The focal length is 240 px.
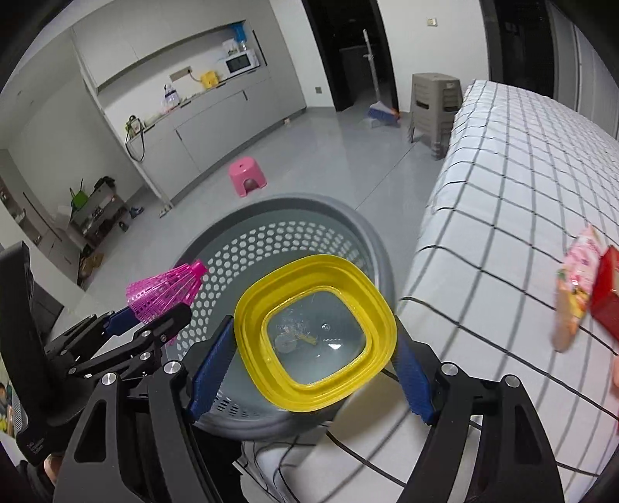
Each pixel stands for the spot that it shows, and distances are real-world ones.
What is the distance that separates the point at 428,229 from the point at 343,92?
2889 mm

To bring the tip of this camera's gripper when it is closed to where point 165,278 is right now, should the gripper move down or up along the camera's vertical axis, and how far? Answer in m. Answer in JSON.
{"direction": "up", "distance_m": 0.025}

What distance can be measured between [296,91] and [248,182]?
1664 mm

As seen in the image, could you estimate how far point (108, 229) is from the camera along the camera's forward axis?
7.773 ft

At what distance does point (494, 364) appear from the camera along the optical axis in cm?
9.8

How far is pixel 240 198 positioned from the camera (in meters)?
1.692

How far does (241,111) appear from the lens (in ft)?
6.640

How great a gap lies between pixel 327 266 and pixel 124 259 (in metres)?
2.459

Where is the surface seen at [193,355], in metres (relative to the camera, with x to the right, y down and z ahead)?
(-0.047, 0.036, 0.081)

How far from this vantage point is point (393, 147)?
1.611 metres

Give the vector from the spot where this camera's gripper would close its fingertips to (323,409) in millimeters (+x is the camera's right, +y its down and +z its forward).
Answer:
(7, 56, 2)

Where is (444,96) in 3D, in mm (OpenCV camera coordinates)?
(845, -1069, 1052)

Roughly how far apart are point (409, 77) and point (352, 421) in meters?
2.419

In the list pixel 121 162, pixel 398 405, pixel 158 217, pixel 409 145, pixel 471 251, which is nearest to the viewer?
pixel 398 405

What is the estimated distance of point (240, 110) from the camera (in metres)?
2.012

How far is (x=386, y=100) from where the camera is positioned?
1961 mm

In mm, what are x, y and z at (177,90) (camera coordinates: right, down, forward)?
(-1345, -1752, 1635)

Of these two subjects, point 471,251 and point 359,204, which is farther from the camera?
point 359,204

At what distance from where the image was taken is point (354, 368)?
10.0 cm

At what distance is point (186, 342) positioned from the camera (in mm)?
255

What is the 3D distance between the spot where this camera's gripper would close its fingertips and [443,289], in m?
0.086

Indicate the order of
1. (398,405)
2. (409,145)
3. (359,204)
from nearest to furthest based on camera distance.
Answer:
(398,405)
(359,204)
(409,145)

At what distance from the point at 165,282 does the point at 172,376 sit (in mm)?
119

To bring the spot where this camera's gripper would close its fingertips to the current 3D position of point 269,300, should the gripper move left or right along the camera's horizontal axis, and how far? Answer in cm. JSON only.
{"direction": "left", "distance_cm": 2.3}

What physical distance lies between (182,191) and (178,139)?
0.517 m

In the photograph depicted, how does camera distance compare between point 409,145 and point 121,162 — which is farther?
point 121,162

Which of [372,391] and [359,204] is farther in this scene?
[359,204]
